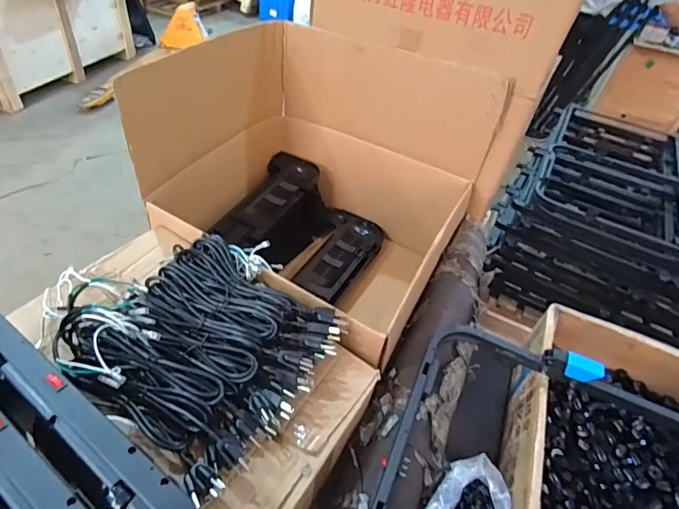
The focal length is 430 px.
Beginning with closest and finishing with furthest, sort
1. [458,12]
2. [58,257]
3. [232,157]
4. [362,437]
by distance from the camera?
[362,437] < [458,12] < [232,157] < [58,257]

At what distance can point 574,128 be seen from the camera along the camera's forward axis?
2.56 meters

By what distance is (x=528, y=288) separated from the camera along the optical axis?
2008 millimetres

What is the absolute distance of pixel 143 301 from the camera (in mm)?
676

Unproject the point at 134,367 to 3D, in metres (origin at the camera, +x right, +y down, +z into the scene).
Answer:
(-0.307, 0.166, 0.634)

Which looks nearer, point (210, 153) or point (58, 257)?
point (210, 153)

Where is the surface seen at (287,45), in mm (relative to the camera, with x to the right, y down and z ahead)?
(-135, -533, 1058)

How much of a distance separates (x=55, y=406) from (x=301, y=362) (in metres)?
0.32

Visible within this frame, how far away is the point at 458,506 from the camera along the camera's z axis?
70.3 centimetres

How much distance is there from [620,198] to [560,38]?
1435 mm

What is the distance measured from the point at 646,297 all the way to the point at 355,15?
145.1 cm

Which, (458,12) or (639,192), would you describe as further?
(639,192)

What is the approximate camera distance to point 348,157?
48.13 inches

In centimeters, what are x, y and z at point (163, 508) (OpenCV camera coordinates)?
(-17.3, 24.5, 42.4)

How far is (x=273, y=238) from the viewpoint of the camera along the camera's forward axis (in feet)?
3.44

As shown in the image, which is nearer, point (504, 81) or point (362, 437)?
point (362, 437)

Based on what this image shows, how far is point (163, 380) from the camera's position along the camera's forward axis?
2.066 ft

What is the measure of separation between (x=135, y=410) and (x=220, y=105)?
71.9cm

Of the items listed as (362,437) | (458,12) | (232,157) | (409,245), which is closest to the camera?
(362,437)

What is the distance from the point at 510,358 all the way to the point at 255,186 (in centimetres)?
79.2

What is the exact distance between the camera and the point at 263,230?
1.04 meters

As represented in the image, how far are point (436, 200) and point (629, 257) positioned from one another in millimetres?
956

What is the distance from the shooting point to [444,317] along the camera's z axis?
0.86 metres
